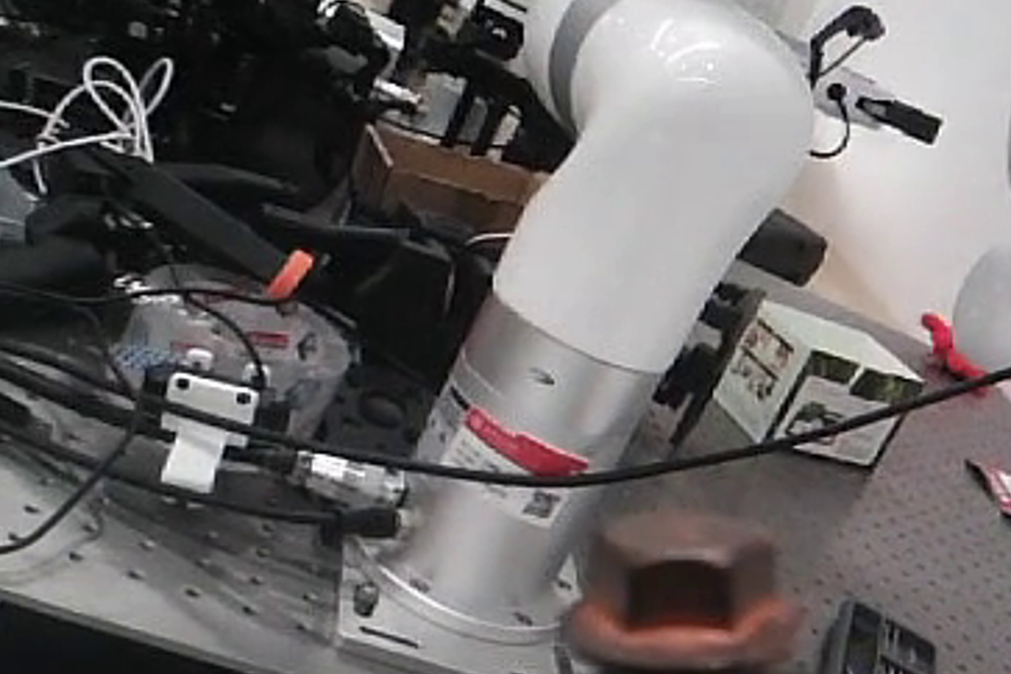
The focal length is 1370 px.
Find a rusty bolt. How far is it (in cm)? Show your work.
Position in the image: (680, 586)
Edges: (586, 591), (778, 591)
Span in the image = 778 - 586 = 192 px
Real span ≈ 1.6 cm
Distance from the camera = focal length · real span / span in the image = 1370 · 1.6 / 192 = 11.4 cm
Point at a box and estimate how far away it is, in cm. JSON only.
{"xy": [806, 374], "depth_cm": 112.9}
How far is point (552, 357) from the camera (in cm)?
62.4
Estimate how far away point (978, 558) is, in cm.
115.0
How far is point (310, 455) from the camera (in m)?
0.67
